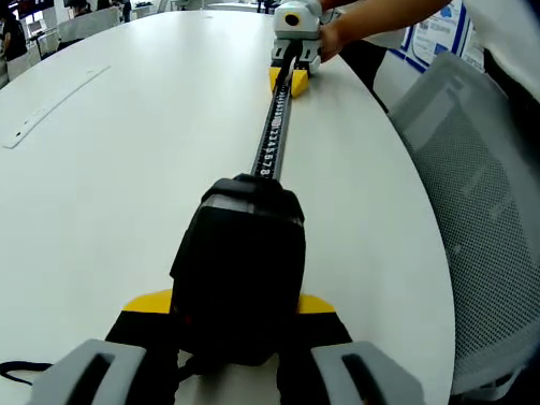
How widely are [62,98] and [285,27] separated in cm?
41.4

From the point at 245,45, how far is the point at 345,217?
1.770ft

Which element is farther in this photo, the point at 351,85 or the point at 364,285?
the point at 351,85

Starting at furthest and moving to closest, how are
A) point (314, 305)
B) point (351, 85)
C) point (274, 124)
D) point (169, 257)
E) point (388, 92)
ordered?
point (388, 92) > point (351, 85) > point (274, 124) > point (169, 257) > point (314, 305)

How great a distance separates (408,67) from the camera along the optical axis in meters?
1.586

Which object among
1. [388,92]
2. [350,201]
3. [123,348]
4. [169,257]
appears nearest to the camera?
[123,348]

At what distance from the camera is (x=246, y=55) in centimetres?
43.4

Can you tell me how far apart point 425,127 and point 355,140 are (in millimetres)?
158

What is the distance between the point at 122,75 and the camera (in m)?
0.307

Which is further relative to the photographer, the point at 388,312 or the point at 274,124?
the point at 274,124

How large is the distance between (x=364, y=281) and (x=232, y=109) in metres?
0.243

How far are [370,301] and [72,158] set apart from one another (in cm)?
31.4

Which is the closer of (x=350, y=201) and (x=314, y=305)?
(x=314, y=305)

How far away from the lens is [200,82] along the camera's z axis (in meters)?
0.309

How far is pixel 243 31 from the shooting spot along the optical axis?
2.096 feet

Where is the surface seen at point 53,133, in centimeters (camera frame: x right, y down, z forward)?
(-28.8, -9.0, 18.8)

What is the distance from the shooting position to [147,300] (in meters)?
0.085

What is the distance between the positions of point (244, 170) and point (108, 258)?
0.137 meters

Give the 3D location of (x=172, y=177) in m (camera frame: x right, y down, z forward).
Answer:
(-0.084, -0.021, 0.183)

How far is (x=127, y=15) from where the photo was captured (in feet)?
8.043

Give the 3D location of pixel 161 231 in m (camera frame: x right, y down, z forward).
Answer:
(-0.078, 0.022, 0.151)

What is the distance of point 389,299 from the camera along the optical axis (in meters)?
0.151

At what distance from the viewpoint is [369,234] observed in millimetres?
186
